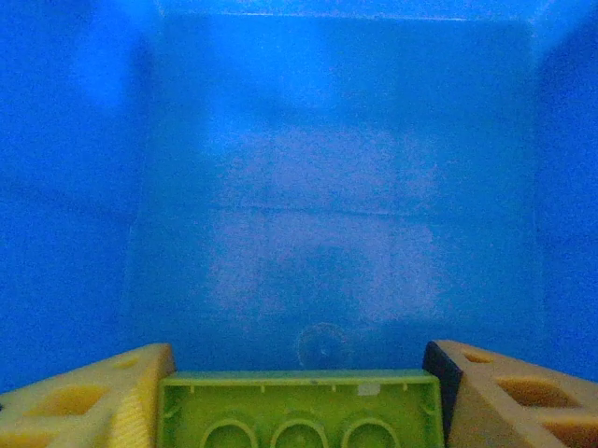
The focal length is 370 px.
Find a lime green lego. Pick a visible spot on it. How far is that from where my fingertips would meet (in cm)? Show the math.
Where the fingertips would meet: at (300, 363), depth: about 9.3 cm
Lime green lego: at (339, 408), depth: about 7.9 cm
Ahead = object depth - fingertip depth = 7.9 - 9.3 = -1.4 cm
Right of the fingertips: about 0.8 cm
Down from the fingertips: about 0.5 cm
Total distance = sqrt(ahead^2 + right^2 + down^2) = sqrt((-1.4)^2 + 0.8^2 + 0.5^2) = 1.7 cm
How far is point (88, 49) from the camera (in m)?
0.092
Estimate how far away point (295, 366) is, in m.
0.111
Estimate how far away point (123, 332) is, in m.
0.112
